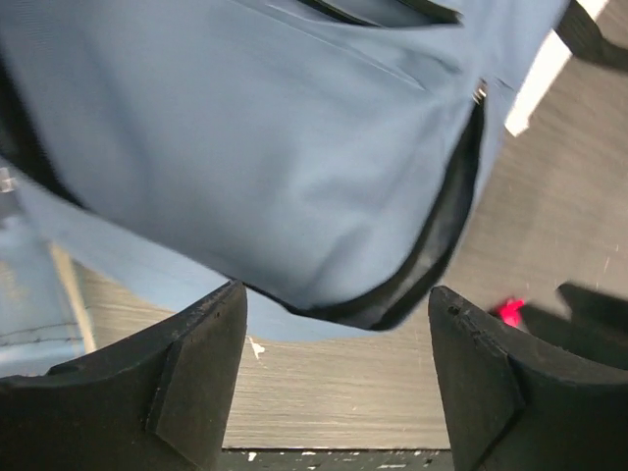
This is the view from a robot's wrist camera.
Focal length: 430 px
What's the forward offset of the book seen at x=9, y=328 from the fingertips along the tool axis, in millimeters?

39 millimeters.

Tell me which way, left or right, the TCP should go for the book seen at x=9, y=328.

Left.

